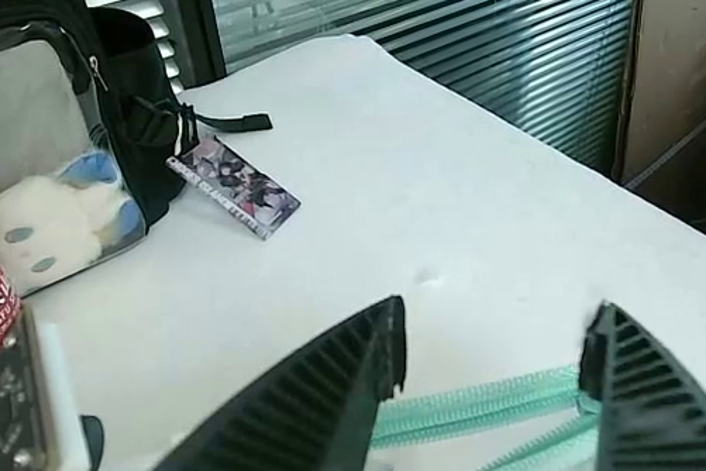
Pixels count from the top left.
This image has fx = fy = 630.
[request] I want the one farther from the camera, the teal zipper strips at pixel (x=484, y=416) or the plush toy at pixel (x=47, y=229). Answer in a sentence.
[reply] When the teal zipper strips at pixel (x=484, y=416) and the plush toy at pixel (x=47, y=229) are compared by camera distance, the farther is the plush toy.
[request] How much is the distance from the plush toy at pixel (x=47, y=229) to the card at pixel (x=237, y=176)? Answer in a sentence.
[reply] The plush toy at pixel (x=47, y=229) and the card at pixel (x=237, y=176) are 0.141 meters apart.
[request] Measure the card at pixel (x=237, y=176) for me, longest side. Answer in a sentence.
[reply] At full length, the card at pixel (x=237, y=176) measures close to 0.096 meters.
